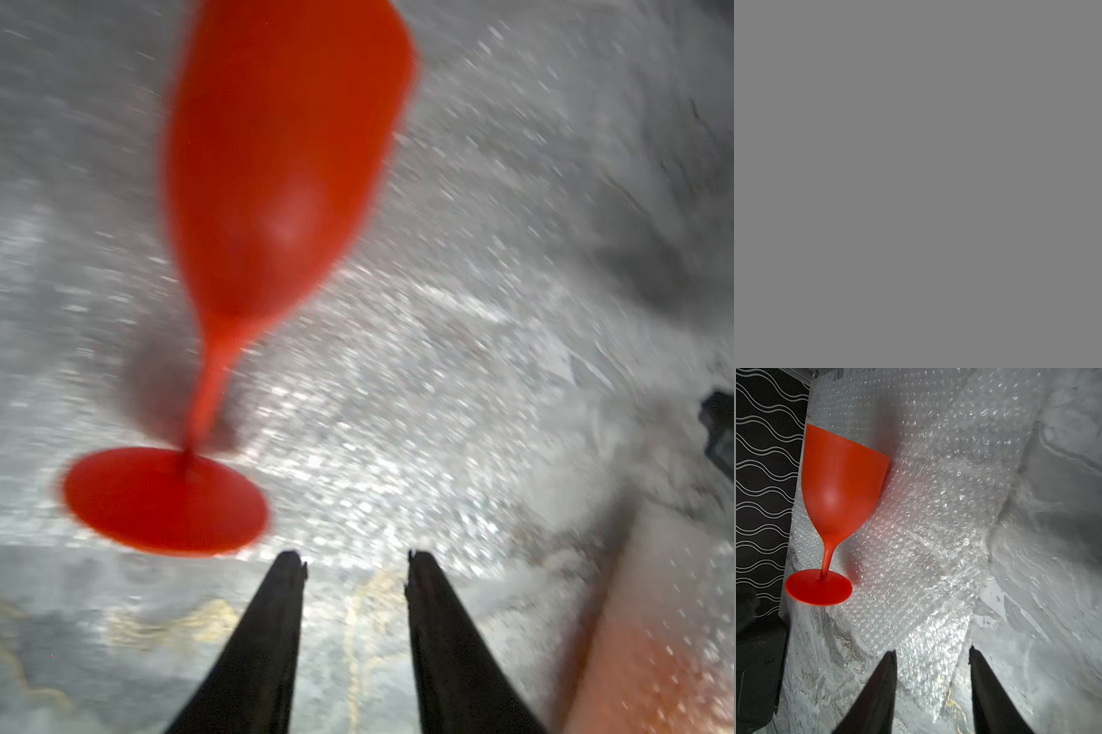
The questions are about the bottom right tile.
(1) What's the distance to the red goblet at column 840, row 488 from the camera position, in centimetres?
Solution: 20.1
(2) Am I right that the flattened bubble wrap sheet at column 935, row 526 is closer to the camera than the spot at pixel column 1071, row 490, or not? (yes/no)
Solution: No.
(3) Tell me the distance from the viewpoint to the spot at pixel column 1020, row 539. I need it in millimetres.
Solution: 142
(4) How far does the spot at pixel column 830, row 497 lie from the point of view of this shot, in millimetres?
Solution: 203
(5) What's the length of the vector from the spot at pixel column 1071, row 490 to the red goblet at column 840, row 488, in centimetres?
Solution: 18.9
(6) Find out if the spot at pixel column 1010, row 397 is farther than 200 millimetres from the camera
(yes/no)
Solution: No.
